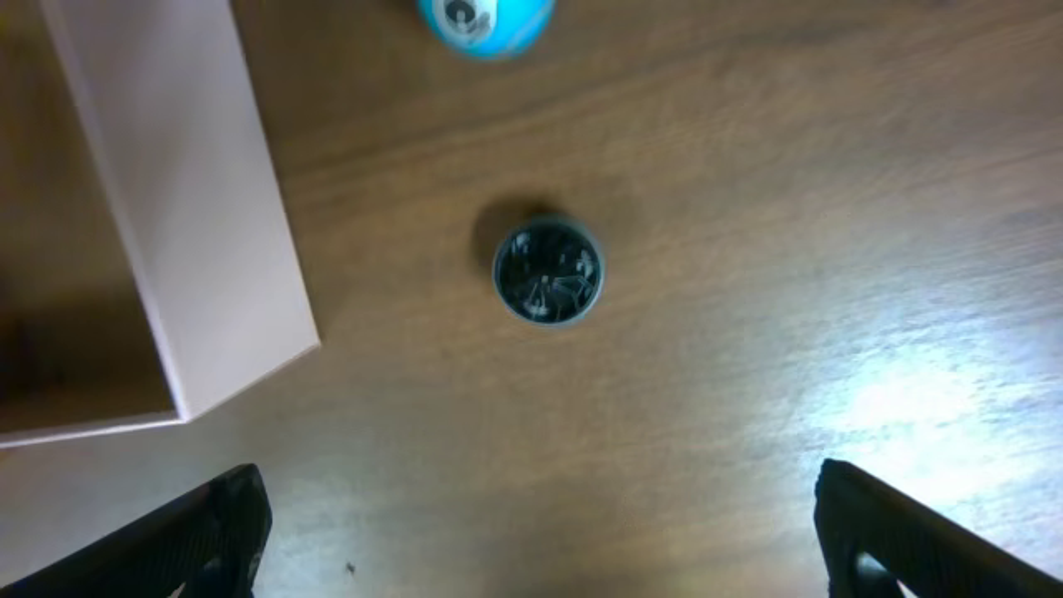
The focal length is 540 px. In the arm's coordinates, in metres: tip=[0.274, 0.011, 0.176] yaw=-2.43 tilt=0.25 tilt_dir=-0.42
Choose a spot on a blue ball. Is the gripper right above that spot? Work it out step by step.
Blue ball: at (489, 27)
Where the gripper would land: (565, 300)
Error right in the image ~ -0.032 m
Error up in the image ~ 0.113 m
Image right, in the arm's axes = (cos(yaw), sin(yaw)) = (cos(-2.43), sin(-2.43)) = (-0.757, -0.653)
Image up, in the arm's axes = (-sin(yaw), cos(yaw)) = (0.653, -0.757)
Move = error right * image right + error up * image up = -0.032 * (-0.757, -0.653) + 0.113 * (0.653, -0.757) = (0.098, -0.065) m
New position = tip + move = (0.274, 0.011) + (0.098, -0.065) = (0.372, -0.054) m
Length of the move = sqrt(0.098**2 + (-0.065)**2) = 0.118 m
Lined up (within 0.02 m)? 0.118 >= 0.02, so no
